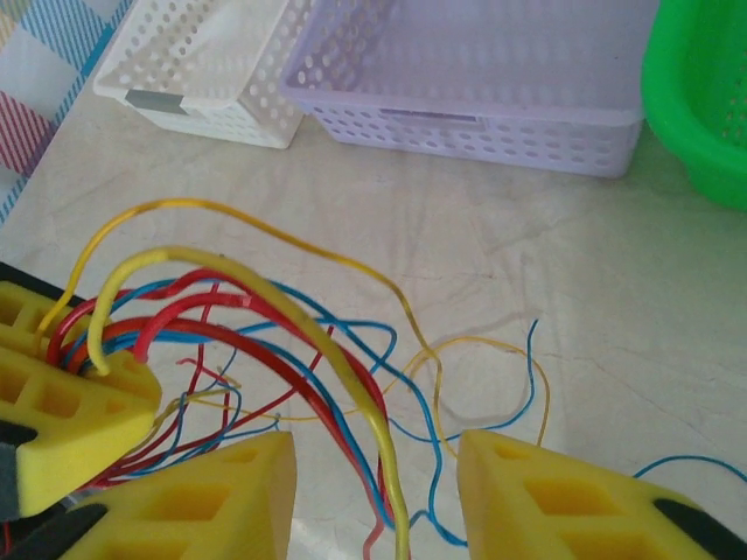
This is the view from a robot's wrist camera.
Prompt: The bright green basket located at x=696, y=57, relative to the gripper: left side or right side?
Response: Right.

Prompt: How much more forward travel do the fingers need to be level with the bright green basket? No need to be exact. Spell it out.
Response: Twenty-one centimetres.

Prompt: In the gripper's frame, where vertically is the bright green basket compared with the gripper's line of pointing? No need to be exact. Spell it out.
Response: Up: seven centimetres.

